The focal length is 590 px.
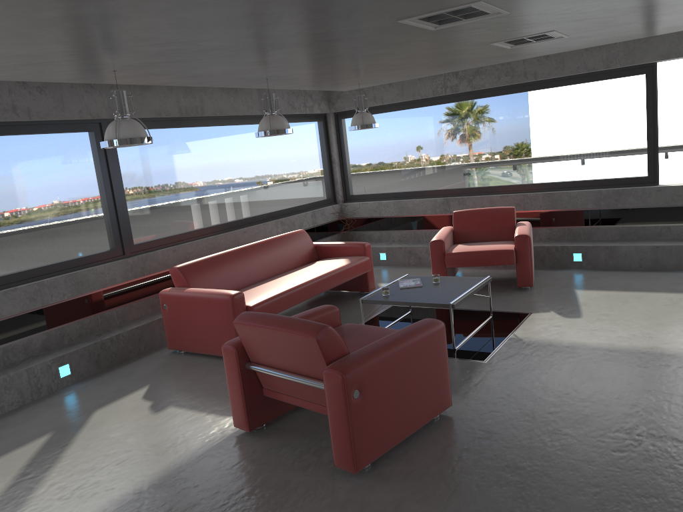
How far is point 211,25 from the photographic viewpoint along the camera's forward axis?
337 centimetres

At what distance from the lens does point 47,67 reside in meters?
4.02

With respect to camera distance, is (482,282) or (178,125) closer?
(482,282)

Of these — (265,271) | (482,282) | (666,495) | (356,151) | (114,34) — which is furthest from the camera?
(356,151)

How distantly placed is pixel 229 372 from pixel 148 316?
285 cm

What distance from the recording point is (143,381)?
17.7ft

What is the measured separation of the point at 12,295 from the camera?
539cm

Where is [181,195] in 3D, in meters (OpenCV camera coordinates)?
(-1.95, -0.74, 7.24)

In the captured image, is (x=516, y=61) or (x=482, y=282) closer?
(x=482, y=282)

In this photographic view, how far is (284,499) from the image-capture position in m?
3.29

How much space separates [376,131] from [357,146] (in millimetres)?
441

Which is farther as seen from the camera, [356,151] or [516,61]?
[356,151]

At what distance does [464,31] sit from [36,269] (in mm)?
4435

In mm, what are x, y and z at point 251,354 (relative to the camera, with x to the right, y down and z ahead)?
(-607, 660, 3970)

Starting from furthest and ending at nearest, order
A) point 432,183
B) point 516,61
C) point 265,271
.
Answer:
1. point 432,183
2. point 516,61
3. point 265,271

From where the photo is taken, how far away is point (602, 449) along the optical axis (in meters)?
3.42

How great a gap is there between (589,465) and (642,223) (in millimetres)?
5119

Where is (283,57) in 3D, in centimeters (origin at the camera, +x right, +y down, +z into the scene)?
(-46, -159, 473)

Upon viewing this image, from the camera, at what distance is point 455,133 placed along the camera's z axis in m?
8.76

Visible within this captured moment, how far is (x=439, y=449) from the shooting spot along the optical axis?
3632 millimetres

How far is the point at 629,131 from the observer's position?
7521 mm

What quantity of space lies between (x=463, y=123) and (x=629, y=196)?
250 cm

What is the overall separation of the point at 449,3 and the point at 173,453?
132 inches
